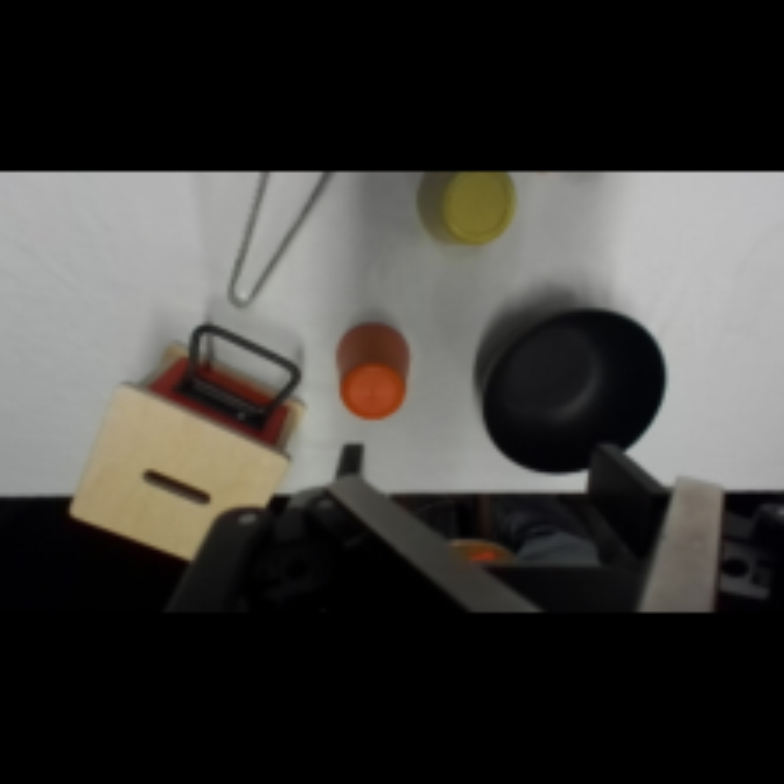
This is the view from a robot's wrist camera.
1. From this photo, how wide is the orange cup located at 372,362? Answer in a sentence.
A grasp on the orange cup located at 372,362 requires a jaw opening of about 6 cm.
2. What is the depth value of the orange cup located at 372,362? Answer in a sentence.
Seen from the camera, the orange cup located at 372,362 lies at a depth of 37 cm.
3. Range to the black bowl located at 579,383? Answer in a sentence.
The distance between the lens and the black bowl located at 579,383 is 47 cm.
